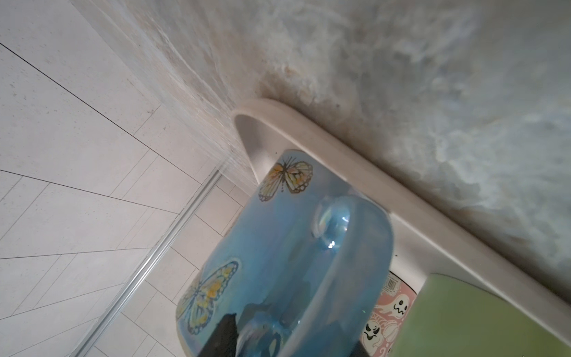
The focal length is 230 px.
estimated depth of the spot at pixel 73,267: 49 cm.
estimated depth of the spot at pixel 67,94: 30 cm.
estimated depth of the spot at pixel 525,341: 11 cm.
